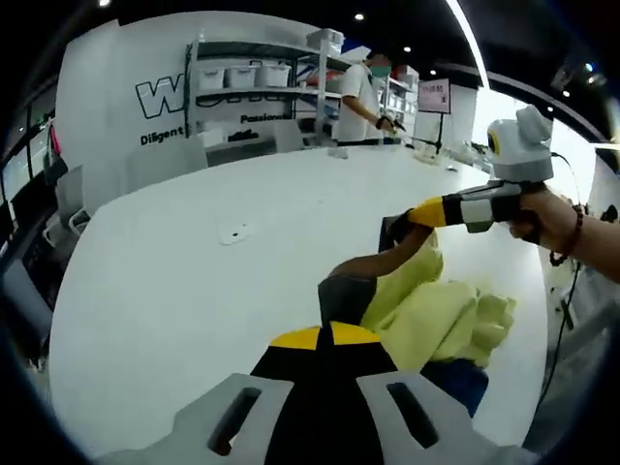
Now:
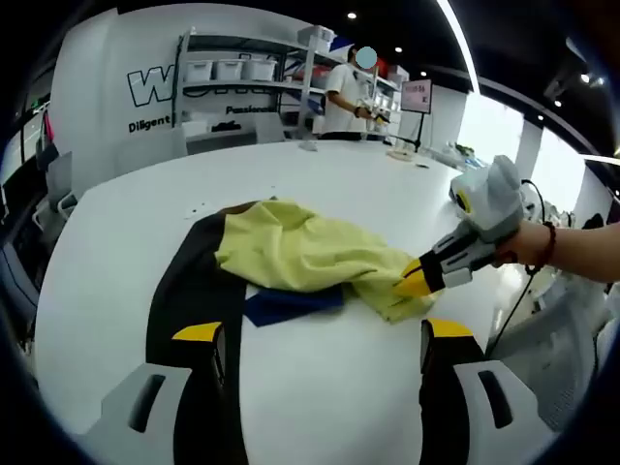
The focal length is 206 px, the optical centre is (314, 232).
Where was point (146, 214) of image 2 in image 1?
[171, 238]
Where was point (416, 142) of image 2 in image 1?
[436, 144]
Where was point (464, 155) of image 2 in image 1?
[481, 153]
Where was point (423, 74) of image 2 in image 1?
[433, 72]
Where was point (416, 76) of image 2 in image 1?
[426, 75]
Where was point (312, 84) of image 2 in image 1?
[327, 89]
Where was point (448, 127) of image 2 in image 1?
[462, 125]
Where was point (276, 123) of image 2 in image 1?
[295, 130]
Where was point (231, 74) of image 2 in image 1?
[244, 81]
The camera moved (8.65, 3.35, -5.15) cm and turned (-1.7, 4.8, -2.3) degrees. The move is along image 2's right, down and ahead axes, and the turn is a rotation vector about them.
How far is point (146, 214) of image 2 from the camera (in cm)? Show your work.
Match in image 1: (171, 238)
Lens distortion: too large to triangulate
Depth ≈ 37.3 cm
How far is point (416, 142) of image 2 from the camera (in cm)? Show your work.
Match in image 1: (436, 144)
Lens distortion: too large to triangulate
Depth ≈ 182.9 cm
